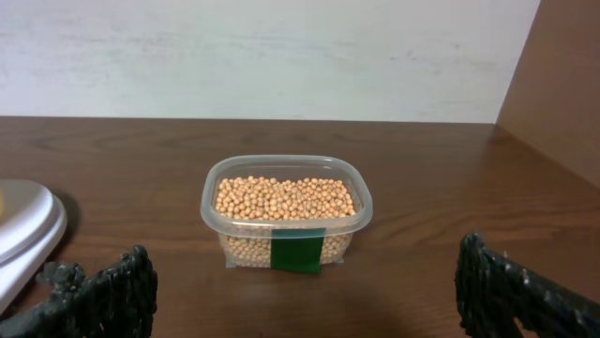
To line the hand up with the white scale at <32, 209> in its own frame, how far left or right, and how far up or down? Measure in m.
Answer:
It's 0.261 m left and 0.089 m down in the gripper's frame.
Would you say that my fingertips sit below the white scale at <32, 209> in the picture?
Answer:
Yes.
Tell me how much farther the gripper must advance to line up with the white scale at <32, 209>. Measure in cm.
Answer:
The white scale at <32, 209> is 17.8 cm ahead.
